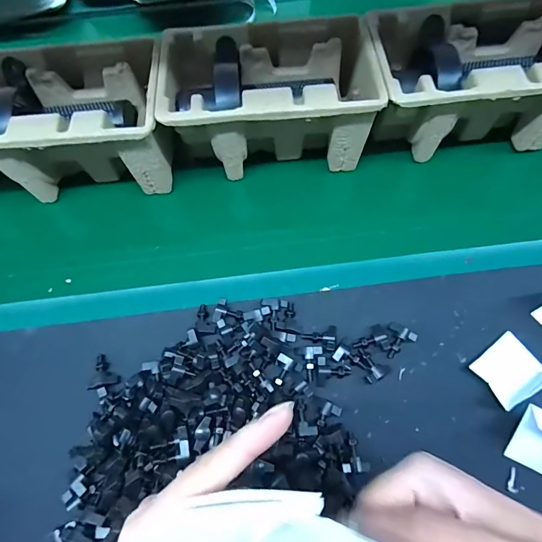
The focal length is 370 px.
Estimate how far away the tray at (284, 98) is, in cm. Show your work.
Edges: (156, 98), (387, 98)
True size ≈ 27.0 cm
Size in the image = 387 − 156 = 231 px
Depth = focal length × true size / size in the image = 370 × 27.0 / 231 = 43.2 cm
